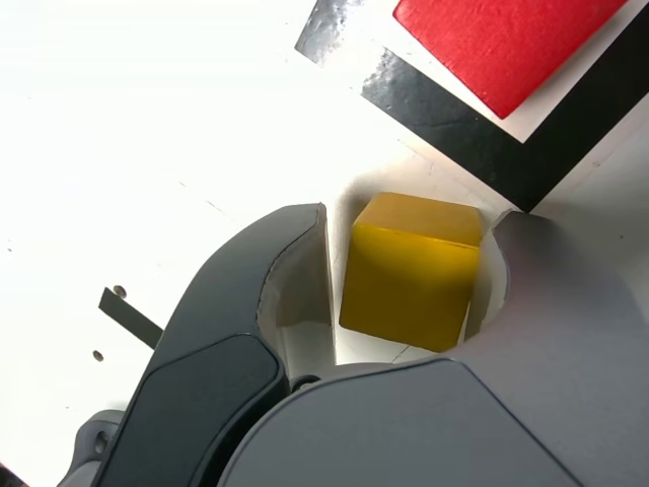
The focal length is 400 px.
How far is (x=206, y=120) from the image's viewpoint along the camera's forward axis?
0.17 meters

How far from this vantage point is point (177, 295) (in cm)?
21.8

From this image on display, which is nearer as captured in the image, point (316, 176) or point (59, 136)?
point (316, 176)

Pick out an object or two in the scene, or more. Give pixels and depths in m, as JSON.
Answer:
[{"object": "matte yellow cube", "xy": [413, 270], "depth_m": 0.120}]

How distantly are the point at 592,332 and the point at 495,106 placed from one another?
6.1cm

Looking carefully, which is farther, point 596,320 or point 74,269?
point 74,269

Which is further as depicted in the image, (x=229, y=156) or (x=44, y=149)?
(x=44, y=149)

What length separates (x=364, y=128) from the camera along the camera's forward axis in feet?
0.50

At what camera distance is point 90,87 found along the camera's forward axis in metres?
0.19

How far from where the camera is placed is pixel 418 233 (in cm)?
11.7

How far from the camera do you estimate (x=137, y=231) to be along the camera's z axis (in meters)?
0.21

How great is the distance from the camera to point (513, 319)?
69 millimetres

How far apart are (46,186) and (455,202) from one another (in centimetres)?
21.8

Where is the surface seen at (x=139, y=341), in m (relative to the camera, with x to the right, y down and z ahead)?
(-0.113, 0.060, 0.244)

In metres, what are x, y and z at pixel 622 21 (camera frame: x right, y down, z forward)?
(0.089, -0.066, 0.117)

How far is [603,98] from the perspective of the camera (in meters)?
0.12

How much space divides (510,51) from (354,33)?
2.55 inches

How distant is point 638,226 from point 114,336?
27.5 cm
